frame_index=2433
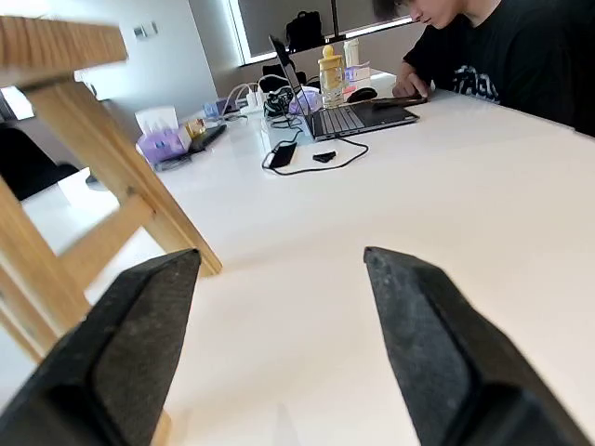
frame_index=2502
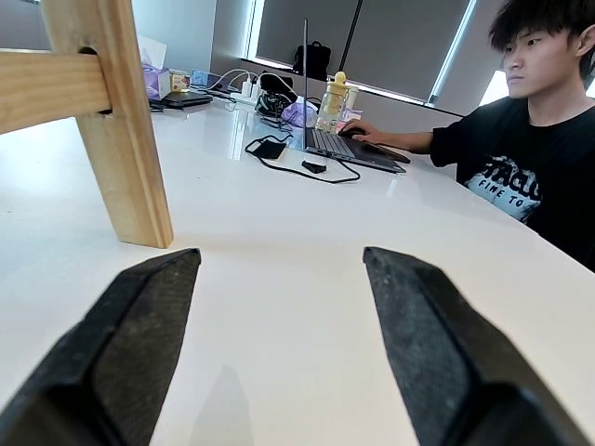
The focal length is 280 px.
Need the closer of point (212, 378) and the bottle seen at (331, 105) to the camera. Point (212, 378).
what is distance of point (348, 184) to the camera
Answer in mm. About 481 millimetres.
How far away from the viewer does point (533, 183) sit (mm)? About 629 millimetres.
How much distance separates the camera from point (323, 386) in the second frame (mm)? About 146 millimetres.
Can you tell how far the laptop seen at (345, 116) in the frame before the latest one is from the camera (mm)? About 808 millimetres.
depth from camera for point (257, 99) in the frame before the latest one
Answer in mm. About 1182 millimetres.
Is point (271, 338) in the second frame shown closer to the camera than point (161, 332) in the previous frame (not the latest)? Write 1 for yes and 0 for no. 0
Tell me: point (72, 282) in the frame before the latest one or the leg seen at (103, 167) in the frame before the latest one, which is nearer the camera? Point (72, 282) in the frame before the latest one.
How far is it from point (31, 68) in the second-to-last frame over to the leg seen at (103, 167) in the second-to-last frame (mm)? About 91 millimetres.
